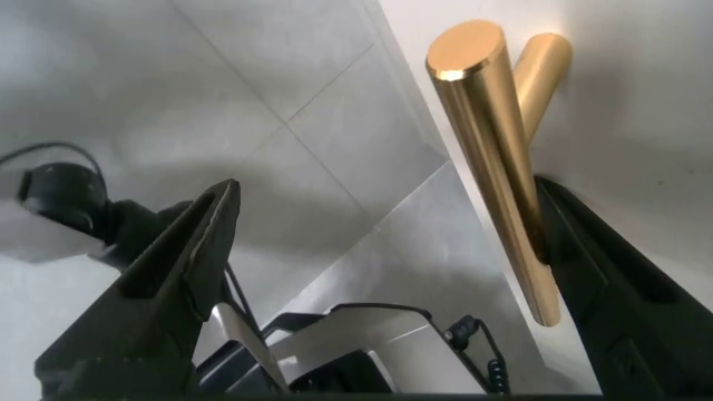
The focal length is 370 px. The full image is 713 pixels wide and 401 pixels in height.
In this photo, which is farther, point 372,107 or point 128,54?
point 372,107

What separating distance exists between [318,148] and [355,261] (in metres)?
0.310

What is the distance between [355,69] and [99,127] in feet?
1.244

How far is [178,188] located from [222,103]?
16.9 centimetres

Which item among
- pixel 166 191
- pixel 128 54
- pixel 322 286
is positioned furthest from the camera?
pixel 322 286

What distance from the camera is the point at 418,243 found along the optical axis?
0.802 metres

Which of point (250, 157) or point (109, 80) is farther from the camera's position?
point (250, 157)

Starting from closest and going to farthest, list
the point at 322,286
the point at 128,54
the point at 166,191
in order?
the point at 128,54 → the point at 166,191 → the point at 322,286

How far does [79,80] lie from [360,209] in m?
0.531

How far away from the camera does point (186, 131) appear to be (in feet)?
1.804

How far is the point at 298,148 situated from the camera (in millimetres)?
647

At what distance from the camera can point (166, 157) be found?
0.563 meters

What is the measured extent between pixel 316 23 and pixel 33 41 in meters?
0.338

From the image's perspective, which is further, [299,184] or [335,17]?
[299,184]

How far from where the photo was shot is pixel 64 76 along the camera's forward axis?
44.3 cm

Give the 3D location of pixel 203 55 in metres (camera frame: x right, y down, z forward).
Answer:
(-0.205, -0.194, 0.491)

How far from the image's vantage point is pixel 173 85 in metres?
0.501

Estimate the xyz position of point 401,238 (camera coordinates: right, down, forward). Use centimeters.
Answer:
(10.3, 8.9, 82.7)

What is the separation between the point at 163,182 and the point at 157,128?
96 mm

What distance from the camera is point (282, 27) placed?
0.508m

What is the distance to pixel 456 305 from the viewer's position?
0.696 meters

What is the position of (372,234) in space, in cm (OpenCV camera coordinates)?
(4.0, 8.3, 86.6)

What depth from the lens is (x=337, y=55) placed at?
22.28 inches
